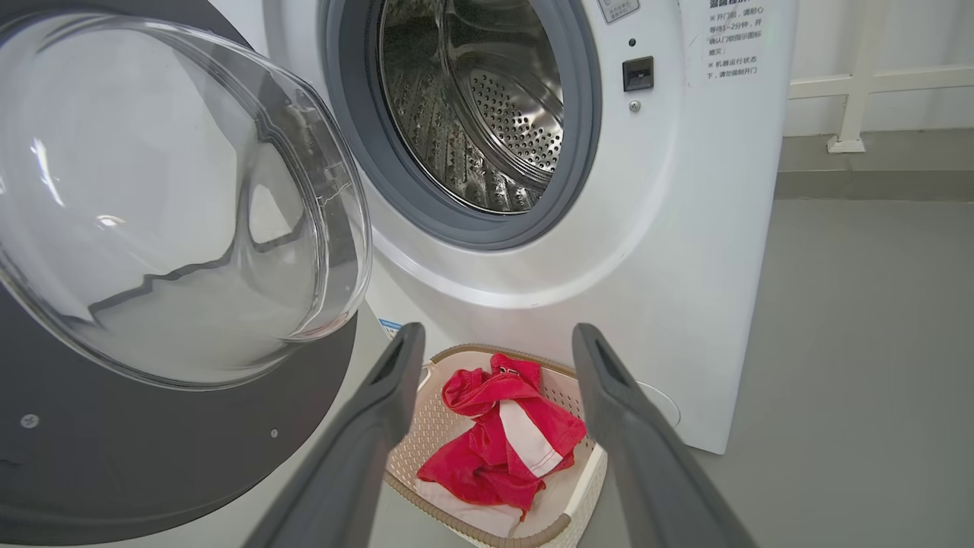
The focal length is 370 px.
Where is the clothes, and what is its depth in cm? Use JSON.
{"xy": [494, 442], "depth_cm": 45.2}
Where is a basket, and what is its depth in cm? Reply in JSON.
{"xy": [426, 433], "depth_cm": 55.3}
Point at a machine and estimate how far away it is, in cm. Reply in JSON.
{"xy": [684, 266], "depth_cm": 33.3}
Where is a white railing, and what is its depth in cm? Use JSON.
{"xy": [859, 84], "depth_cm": 76.7}
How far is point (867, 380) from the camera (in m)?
0.50
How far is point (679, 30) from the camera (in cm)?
24.2
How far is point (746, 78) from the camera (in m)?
0.23
